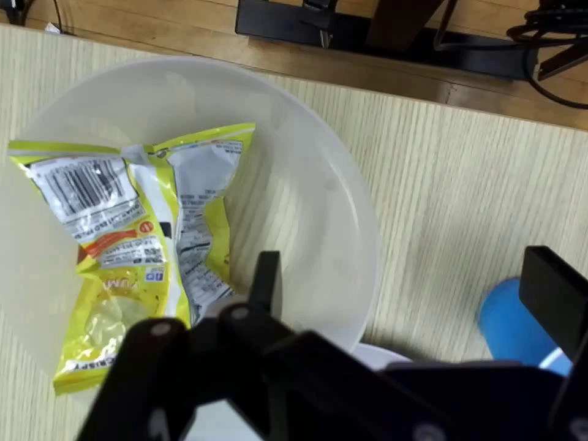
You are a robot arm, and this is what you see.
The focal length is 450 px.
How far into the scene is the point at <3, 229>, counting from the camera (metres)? That's 0.254 m.
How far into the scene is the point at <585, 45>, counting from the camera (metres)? That's 0.323 m.
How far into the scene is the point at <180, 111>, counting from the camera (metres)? That's 0.291 m.
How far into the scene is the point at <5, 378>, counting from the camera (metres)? That's 0.349 m.
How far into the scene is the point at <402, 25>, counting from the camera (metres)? That's 0.729 m.
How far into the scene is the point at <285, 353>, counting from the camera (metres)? That's 0.092 m.
